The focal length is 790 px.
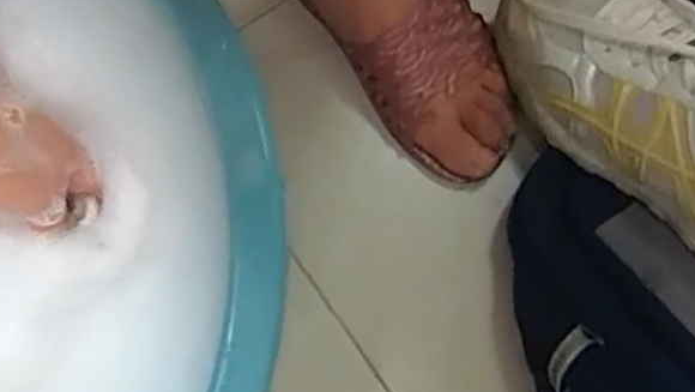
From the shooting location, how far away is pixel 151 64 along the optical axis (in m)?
0.308

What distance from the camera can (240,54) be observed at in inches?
11.90

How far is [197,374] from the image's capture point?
0.293m

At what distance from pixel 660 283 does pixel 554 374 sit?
77 mm

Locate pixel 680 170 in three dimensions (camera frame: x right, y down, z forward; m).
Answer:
(0.162, -0.013, 0.392)

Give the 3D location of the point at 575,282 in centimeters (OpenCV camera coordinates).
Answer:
(12.2, 4.5, 43.1)

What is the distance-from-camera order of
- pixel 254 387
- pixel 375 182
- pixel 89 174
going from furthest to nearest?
pixel 375 182 → pixel 89 174 → pixel 254 387

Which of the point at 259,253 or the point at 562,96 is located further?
the point at 562,96

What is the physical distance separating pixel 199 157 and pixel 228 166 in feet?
0.055

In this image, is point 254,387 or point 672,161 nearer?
point 254,387

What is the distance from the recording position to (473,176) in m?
0.478

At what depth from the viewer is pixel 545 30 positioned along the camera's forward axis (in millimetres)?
438

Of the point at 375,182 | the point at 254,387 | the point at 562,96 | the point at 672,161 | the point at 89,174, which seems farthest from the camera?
the point at 375,182

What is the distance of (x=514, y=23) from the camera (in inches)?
17.96

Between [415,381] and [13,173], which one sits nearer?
[13,173]

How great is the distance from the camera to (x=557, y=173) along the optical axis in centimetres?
45.6

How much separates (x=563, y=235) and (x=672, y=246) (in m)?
0.057

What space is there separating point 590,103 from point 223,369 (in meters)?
0.248

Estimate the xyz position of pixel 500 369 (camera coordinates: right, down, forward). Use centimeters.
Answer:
(8.9, 10.0, 47.2)

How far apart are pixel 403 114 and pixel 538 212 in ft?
0.317

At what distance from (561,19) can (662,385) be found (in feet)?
0.643

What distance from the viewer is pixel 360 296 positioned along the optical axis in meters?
0.487

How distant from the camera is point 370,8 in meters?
0.442
